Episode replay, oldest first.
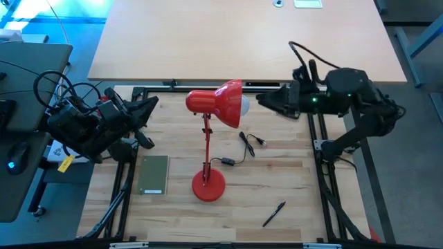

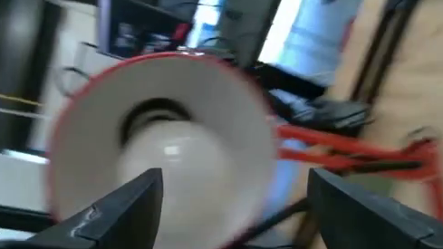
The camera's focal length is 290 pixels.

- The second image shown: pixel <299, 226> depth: 32.9 inches
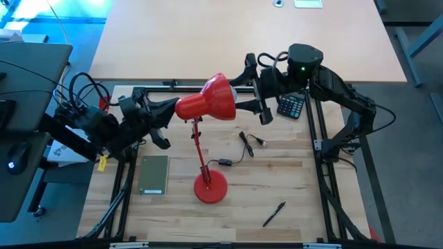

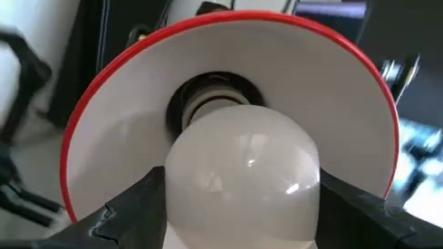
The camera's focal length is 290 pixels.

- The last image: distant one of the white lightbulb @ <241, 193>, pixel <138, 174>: pixel <138, 174>
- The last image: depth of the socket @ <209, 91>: 5.2 inches
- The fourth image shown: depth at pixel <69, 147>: 4.5 inches
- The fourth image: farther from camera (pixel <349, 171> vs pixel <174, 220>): pixel <349, 171>
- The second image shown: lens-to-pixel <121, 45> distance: 46.6 inches
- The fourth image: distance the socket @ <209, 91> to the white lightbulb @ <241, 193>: 2.2 inches
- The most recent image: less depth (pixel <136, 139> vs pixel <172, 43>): pixel <172, 43>
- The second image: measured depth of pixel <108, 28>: 42.4 inches
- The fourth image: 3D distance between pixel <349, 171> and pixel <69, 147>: 4.8 inches
